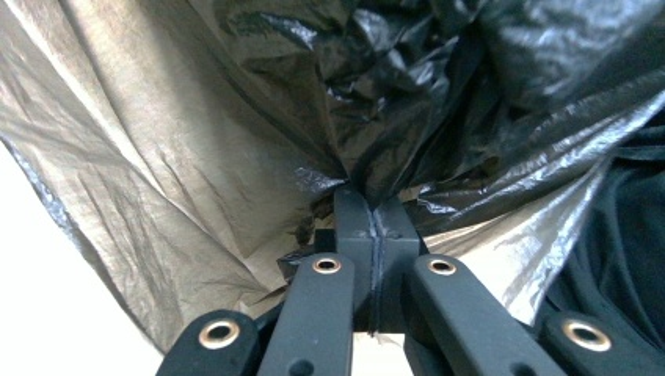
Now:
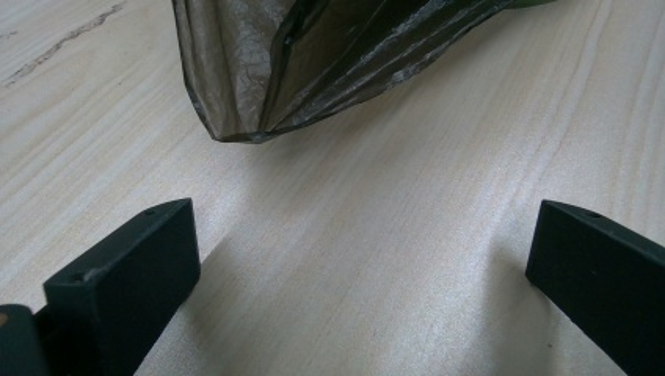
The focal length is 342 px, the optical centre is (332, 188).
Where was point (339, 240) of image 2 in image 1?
out of view
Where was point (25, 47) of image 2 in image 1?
out of view
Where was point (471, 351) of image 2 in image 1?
out of view
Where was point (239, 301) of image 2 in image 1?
out of view
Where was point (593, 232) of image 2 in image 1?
on the gripper
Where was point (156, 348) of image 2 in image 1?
out of view
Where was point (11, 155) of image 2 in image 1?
out of view
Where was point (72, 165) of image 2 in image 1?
out of view
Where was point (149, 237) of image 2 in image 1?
on the gripper
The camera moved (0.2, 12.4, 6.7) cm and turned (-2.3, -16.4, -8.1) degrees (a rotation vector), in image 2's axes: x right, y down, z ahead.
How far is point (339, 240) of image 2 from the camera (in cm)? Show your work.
Same point in image 1: out of view, so can't triangulate
Depth by eye: about 10.2 cm
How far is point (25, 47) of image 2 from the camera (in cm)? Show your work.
Same point in image 1: out of view, so can't triangulate
Depth by eye: about 13.9 cm
